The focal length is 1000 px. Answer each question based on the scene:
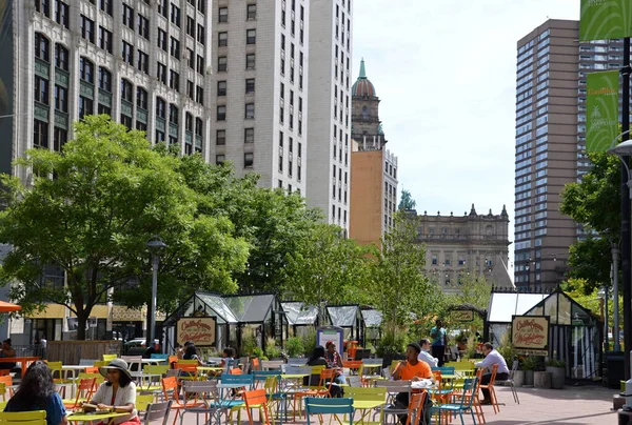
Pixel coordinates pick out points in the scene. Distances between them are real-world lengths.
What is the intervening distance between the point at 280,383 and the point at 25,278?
71.2ft

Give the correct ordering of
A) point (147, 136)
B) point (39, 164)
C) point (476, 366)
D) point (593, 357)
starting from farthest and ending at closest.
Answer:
point (147, 136)
point (39, 164)
point (593, 357)
point (476, 366)

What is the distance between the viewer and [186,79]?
247 ft

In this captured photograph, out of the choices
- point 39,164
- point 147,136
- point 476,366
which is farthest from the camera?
point 147,136

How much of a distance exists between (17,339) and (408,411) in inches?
1621

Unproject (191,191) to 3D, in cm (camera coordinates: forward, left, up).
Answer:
(4244, 531, 87)

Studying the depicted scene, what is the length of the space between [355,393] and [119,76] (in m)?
52.5

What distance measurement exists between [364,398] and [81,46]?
48.8m

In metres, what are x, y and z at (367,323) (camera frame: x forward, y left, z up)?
(58.22, -2.98, -6.48)

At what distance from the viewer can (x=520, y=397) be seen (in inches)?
1089

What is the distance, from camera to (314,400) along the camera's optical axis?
13.7 m

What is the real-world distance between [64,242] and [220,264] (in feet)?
22.2

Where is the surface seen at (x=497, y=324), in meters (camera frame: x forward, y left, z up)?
(38.50, -7.01, -4.33)

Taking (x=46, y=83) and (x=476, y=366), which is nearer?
(x=476, y=366)

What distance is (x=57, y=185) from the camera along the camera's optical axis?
126 feet

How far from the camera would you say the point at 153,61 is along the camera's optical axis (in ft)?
228

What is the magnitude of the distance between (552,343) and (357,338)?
14.6 m

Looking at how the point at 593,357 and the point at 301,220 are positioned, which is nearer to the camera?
the point at 593,357

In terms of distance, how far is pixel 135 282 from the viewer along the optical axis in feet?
210

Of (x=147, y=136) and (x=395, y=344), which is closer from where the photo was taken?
(x=395, y=344)

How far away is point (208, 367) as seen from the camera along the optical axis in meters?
24.2

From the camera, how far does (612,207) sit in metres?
38.2

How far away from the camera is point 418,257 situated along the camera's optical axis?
42.0 meters
